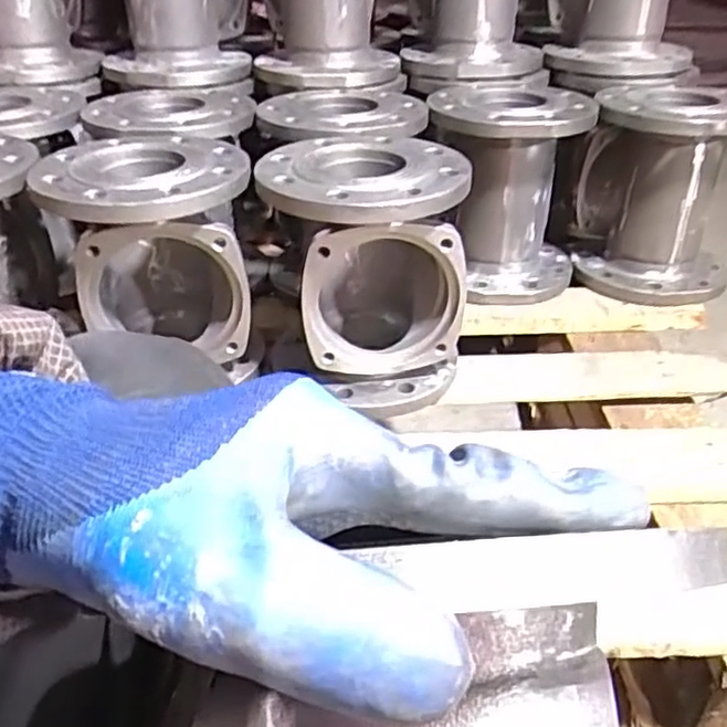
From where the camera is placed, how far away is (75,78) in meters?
0.926

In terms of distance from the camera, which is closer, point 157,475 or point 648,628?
point 157,475

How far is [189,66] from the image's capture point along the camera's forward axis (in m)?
0.916

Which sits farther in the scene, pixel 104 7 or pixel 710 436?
pixel 104 7

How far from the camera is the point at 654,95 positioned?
2.777 ft

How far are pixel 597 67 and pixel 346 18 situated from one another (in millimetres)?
308

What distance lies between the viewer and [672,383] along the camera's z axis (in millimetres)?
759

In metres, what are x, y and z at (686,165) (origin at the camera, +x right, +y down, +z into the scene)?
(0.362, -0.222, 0.819)

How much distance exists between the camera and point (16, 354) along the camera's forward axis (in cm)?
21.5

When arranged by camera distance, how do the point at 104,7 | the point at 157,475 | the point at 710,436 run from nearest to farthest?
the point at 157,475, the point at 710,436, the point at 104,7

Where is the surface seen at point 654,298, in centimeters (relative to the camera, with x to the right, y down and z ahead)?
(34.3, -7.6, 86.4)

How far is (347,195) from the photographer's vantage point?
0.602 m

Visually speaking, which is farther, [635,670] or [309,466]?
[635,670]

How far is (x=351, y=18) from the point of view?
0.889 m

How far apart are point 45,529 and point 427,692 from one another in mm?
95

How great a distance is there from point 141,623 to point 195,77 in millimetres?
874

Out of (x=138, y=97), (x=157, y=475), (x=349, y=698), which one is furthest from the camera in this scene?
(x=138, y=97)

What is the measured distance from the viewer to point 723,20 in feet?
7.061

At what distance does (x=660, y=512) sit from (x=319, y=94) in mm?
596

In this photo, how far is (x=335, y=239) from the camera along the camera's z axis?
0.636 m

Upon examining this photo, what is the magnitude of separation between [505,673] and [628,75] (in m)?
0.846

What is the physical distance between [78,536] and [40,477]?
0.023 m

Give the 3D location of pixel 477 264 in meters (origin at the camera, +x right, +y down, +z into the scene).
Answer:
(0.141, -0.122, 0.903)
